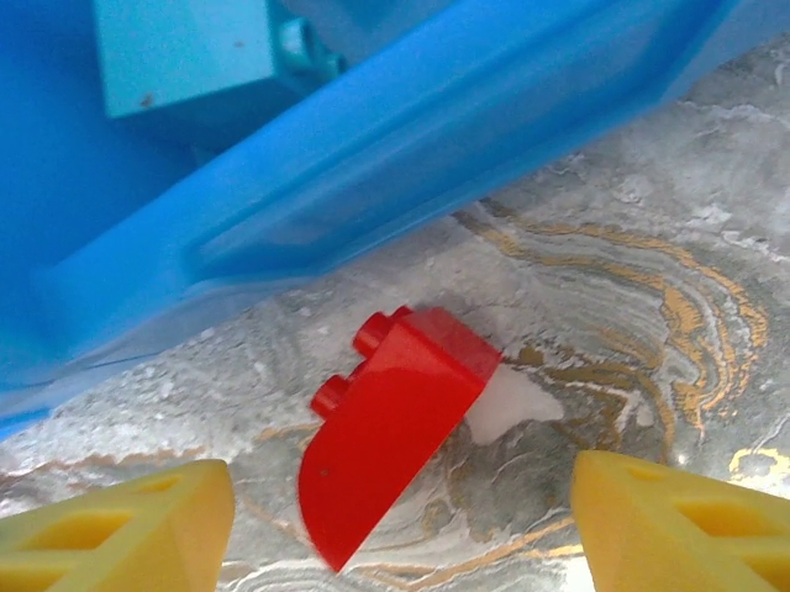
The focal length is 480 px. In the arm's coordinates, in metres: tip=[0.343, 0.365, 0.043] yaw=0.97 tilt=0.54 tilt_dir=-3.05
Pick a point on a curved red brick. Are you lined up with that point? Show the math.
Curved red brick: at (398, 426)
Spot straight below the gripper: (402, 478)
Offset right in the picture ≈ 0.003 m
Offset up in the picture ≈ 0.013 m
Picture right, in the arm's axes = (cos(yaw), sin(yaw)) = (cos(0.97), sin(0.97)) = (0.565, 0.825)
Picture up, in the arm's axes = (-sin(yaw), cos(yaw)) = (-0.825, 0.565)
Move = offset right · picture right + offset up · picture up = 0.003 · (0.565, 0.825) + 0.013 · (-0.825, 0.565) = (-0.009, 0.010) m
Target = tip + move = (0.343, 0.365) + (-0.009, 0.010) = (0.334, 0.375) m
Length of the move = √((-0.009)² + 0.010²) = 0.013 m
Lined up (within 0.02 m)? 0.013 < 0.02, so yes
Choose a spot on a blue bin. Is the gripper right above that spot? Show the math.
Blue bin: at (407, 162)
Spot straight below the gripper: (402, 478)
Offset right in the picture ≈ 0.012 m
Offset up in the picture ≈ 0.054 m
Picture right, in the arm's axes = (cos(yaw), sin(yaw)) = (cos(0.97), sin(0.97)) = (0.565, 0.825)
Picture up, in the arm's axes = (-sin(yaw), cos(yaw)) = (-0.825, 0.565)
Move = offset right · picture right + offset up · picture up = 0.012 · (0.565, 0.825) + 0.054 · (-0.825, 0.565) = (-0.038, 0.040) m
Target = tip + move = (0.343, 0.365) + (-0.038, 0.040) = (0.305, 0.405) m
Length of the move = √((-0.038)² + 0.040²) = 0.055 m
Lined up (within 0.02 m)? 0.055 ≥ 0.02, so no
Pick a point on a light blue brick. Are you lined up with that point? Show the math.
Light blue brick: at (183, 51)
Spot straight below the gripper: (402, 478)
Offset right in the picture ≈ -0.036 m
Offset up in the picture ≈ 0.083 m
Picture right, in the arm's axes = (cos(yaw), sin(yaw)) = (cos(0.97), sin(0.97)) = (0.565, 0.825)
Picture up, in the arm's axes = (-sin(yaw), cos(yaw)) = (-0.825, 0.565)
Move = offset right · picture right + offset up · picture up = -0.036 · (0.565, 0.825) + 0.083 · (-0.825, 0.565) = (-0.089, 0.017) m
Target = tip + move = (0.343, 0.365) + (-0.089, 0.017) = (0.254, 0.382) m
Length of the move = √((-0.089)² + 0.017²) = 0.091 m
Lined up (within 0.02 m)? 0.091 ≥ 0.02, so no
